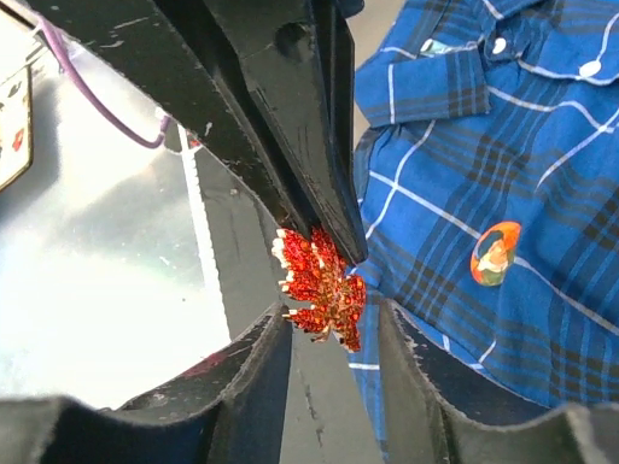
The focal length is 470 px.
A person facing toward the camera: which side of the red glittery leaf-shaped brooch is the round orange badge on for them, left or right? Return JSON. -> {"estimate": "left"}
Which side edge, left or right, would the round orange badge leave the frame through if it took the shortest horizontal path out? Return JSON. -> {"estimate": "right"}
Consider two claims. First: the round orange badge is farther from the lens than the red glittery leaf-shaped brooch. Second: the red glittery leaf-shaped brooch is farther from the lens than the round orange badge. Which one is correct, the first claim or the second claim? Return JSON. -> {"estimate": "the first claim"}
